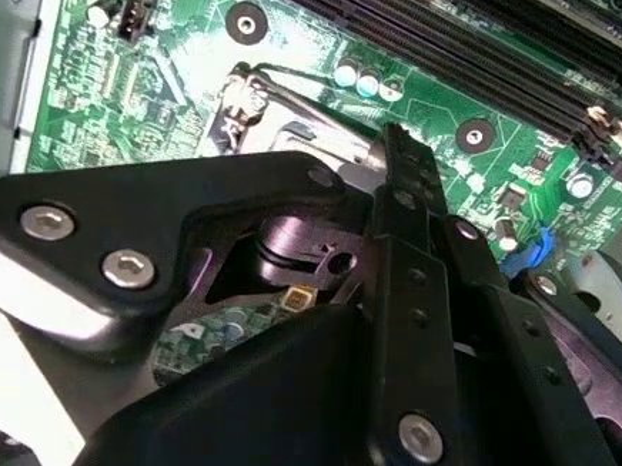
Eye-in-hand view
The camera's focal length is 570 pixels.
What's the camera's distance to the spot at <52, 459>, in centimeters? That's 7.3 centimeters.
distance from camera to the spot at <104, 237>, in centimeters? The spot at <104, 237> sits about 7.7 centimeters away.
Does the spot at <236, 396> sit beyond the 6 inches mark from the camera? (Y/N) N
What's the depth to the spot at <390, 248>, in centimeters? Maybe 9.8 centimeters.
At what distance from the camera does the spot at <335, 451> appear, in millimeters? It's about 68 millimeters away.
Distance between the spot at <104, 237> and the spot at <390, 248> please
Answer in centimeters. Straight line: 4.6 centimeters.
